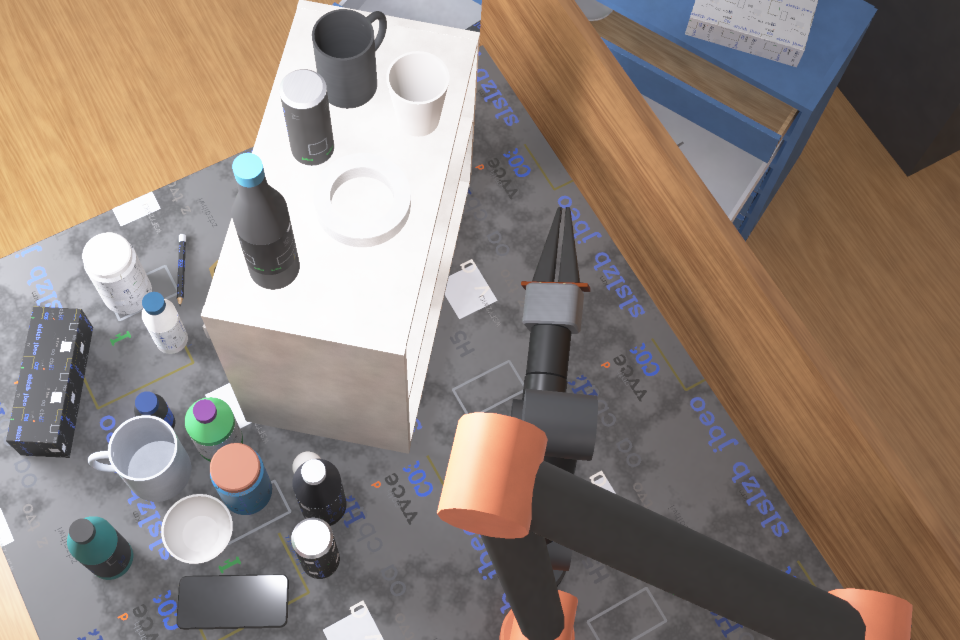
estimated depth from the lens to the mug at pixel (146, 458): 1.7 m
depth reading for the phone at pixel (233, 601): 1.7 m
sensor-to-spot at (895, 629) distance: 1.1 m
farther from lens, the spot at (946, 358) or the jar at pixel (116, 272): the spot at (946, 358)
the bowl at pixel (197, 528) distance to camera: 1.7 m
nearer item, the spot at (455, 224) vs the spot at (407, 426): the spot at (407, 426)
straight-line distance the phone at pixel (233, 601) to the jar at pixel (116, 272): 0.5 m
